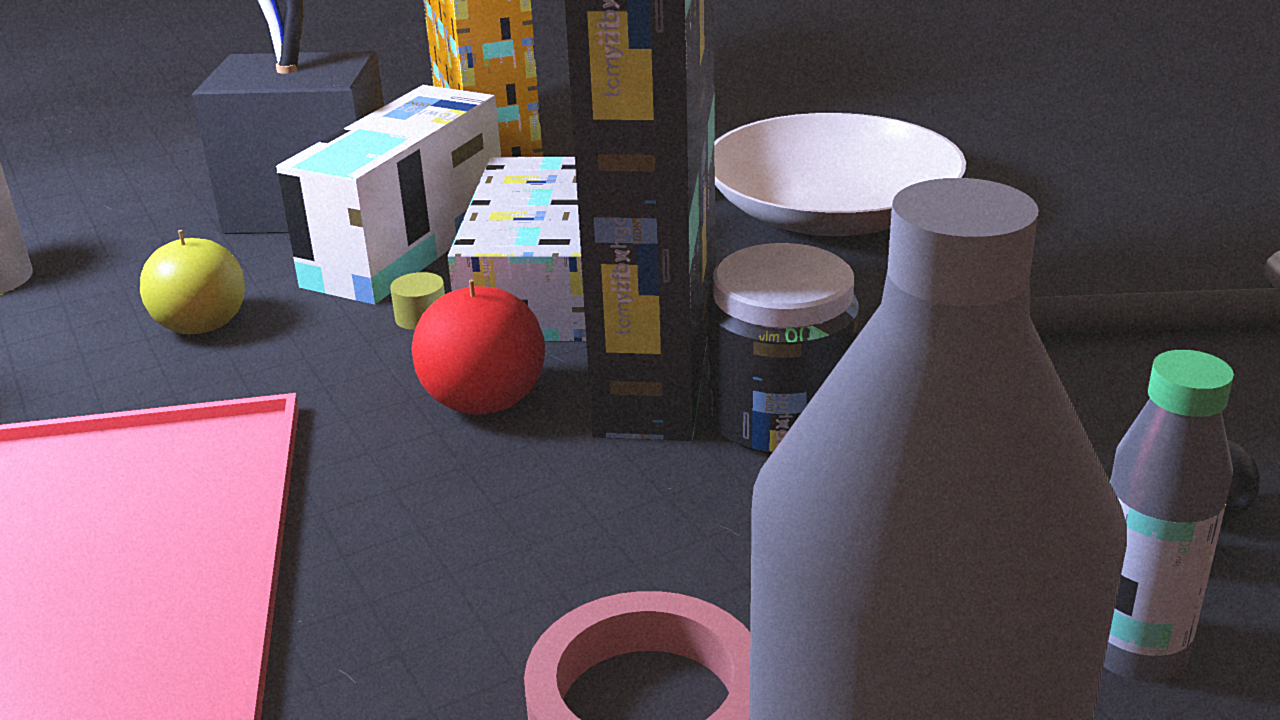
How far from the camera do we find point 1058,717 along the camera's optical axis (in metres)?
0.306

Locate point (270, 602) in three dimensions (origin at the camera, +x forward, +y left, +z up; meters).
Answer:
(0.639, 0.177, -0.116)

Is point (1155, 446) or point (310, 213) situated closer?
point (1155, 446)

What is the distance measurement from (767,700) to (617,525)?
0.365 m

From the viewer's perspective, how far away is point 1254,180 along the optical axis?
1043 mm

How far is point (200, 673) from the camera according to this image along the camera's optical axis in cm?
60.7

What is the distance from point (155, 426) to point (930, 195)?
61.5 centimetres

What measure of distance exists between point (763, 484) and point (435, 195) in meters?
0.672

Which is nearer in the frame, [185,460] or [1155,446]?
[1155,446]

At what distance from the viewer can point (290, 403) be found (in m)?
0.788

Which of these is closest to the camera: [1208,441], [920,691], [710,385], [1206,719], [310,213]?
[920,691]

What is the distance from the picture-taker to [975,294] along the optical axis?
274 mm

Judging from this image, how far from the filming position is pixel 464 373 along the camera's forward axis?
749mm

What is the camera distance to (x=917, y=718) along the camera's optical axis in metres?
0.297

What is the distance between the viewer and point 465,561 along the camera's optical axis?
0.674 m

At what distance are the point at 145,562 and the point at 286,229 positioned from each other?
396 millimetres

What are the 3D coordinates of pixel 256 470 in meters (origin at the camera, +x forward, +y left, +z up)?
(0.744, 0.214, -0.062)
